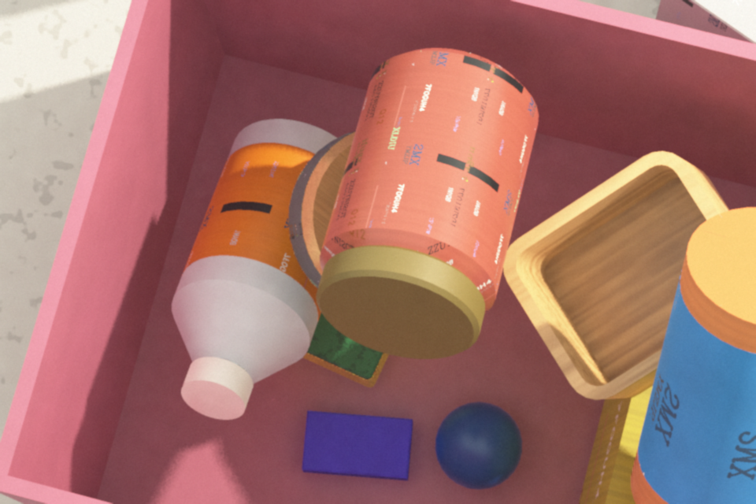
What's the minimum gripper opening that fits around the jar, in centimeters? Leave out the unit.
7.4
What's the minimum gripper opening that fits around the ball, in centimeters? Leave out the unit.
4.2
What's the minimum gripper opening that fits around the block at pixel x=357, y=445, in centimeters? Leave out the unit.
3.0
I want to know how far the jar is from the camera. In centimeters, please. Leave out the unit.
95.7
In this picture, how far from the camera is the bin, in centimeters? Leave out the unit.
107.6
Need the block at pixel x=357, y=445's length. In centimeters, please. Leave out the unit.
5.3
